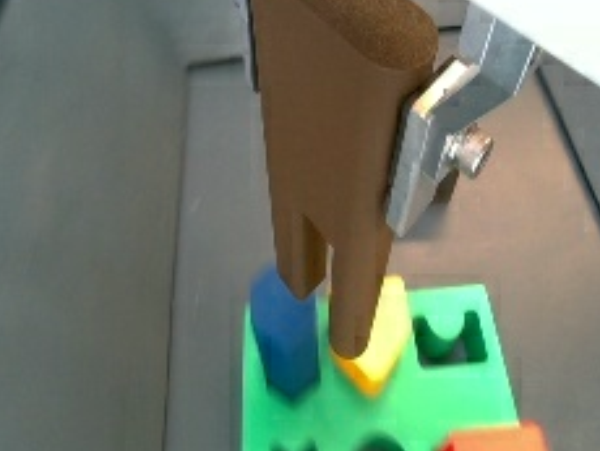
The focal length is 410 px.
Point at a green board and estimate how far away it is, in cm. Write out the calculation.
Location: (423, 402)
Endpoints: (243, 414), (515, 414)
Apparent size = 515 − 243 = 272 px
Real size ≈ 22.7 cm
Depth = focal length × real size ÷ apparent size = 410 × 22.7 ÷ 272 = 34.2 cm
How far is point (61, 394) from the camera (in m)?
0.33
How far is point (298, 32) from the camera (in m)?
0.12
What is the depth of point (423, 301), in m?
0.38
